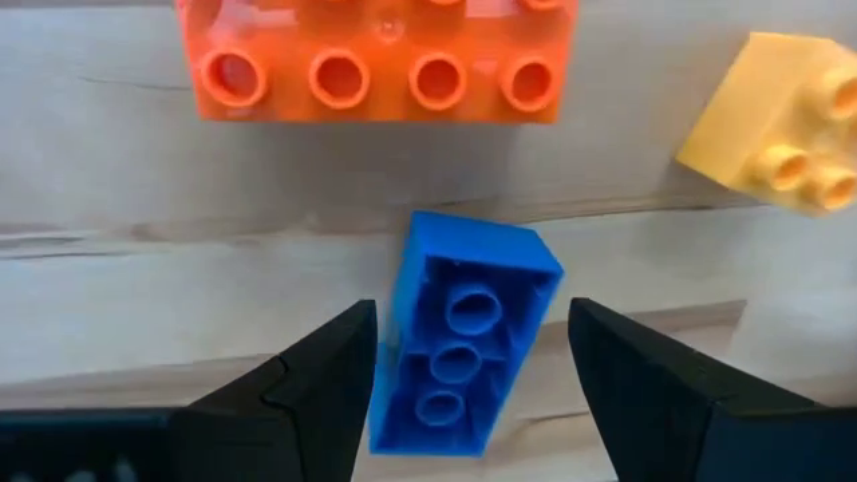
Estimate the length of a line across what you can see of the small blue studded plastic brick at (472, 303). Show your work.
Actual size ≈ 6.4 cm
Edges: (436, 455), (492, 222)
Apparent size = √((492 − 436)² + (455 − 222)²) = 240 px
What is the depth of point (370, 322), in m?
0.094
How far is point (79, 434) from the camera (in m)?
0.035
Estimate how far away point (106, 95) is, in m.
0.086
